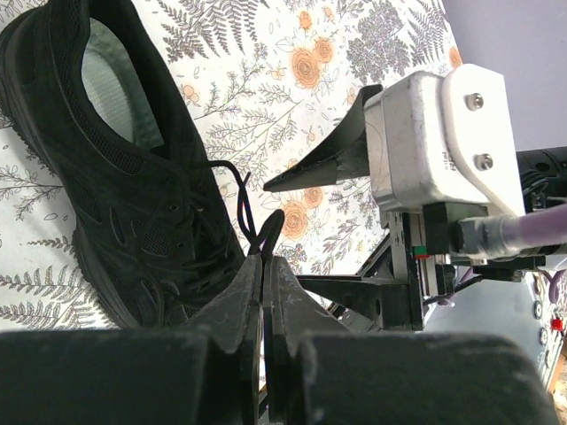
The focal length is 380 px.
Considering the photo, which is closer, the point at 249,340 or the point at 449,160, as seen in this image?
the point at 249,340

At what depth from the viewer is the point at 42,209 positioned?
0.26 meters

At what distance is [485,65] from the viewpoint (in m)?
0.68

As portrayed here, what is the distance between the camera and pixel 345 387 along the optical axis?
3.1cm

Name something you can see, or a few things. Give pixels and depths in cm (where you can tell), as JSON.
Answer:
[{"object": "thin black lace", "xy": [248, 213]}, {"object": "black shoe", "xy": [135, 186], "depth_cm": 20.9}, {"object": "floral worktop", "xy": [295, 53], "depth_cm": 42.0}, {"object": "purple cable", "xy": [551, 226]}]

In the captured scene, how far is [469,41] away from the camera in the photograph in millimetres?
669

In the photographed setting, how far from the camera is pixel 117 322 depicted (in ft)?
0.91

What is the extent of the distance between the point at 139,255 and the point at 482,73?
7.99 inches

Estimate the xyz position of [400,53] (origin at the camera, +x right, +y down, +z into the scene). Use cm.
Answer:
(16.7, -22.8, 55.1)

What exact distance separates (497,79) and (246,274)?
4.11 inches

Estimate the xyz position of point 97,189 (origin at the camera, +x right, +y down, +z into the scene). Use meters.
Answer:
(-0.107, -0.013, 0.215)

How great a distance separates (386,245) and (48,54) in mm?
423

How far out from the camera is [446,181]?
114 millimetres

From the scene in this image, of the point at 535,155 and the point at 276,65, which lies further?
the point at 276,65

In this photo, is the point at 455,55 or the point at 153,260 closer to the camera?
the point at 153,260

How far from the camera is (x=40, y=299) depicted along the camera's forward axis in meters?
0.25

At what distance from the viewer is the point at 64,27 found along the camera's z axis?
18.4cm

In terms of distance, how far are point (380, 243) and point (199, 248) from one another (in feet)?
1.01
